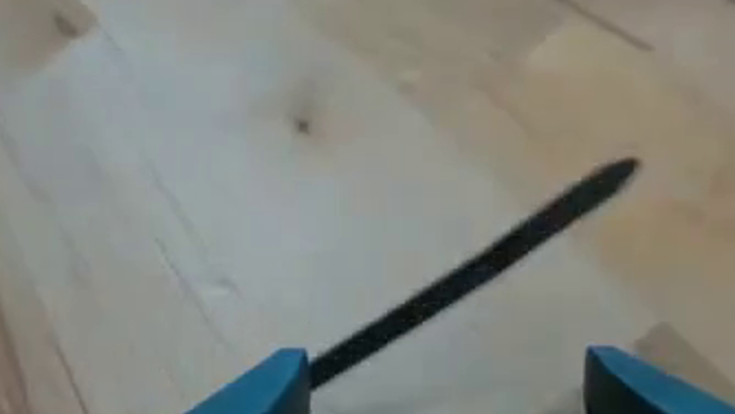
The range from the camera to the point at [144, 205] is 0.170 m.
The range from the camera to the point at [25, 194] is 0.186 m.
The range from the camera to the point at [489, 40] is 0.168 m.
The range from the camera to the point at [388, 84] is 0.169 m.
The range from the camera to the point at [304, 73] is 0.181 m.
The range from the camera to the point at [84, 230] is 0.171 m.
